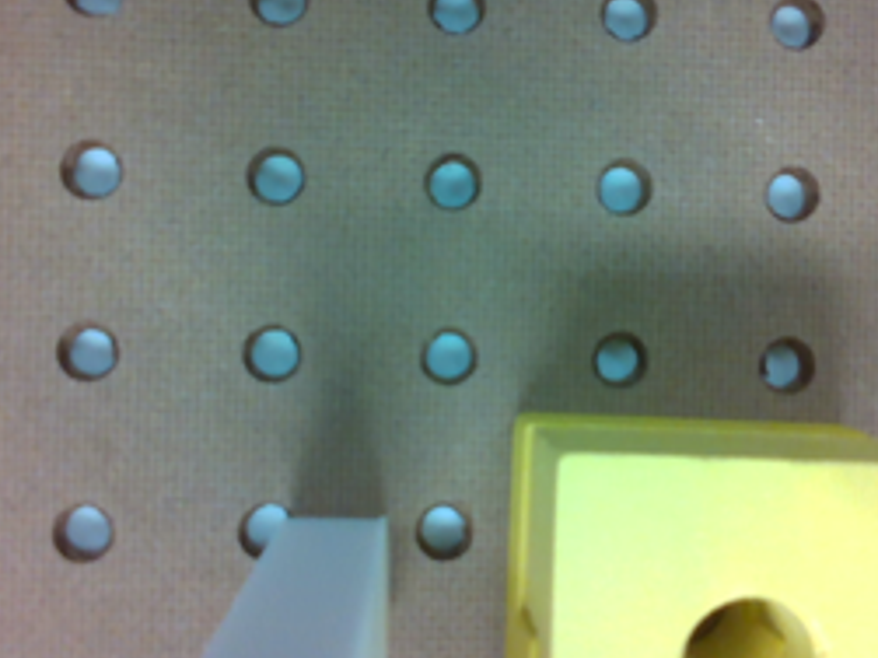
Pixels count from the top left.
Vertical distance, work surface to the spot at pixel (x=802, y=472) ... 0.031 m.
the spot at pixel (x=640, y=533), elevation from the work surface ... 0.031 m.
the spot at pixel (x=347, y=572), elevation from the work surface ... 0.025 m.
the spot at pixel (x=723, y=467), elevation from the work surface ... 0.031 m.
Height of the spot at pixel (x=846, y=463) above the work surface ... 0.031 m.
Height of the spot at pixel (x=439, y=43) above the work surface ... 0.000 m.
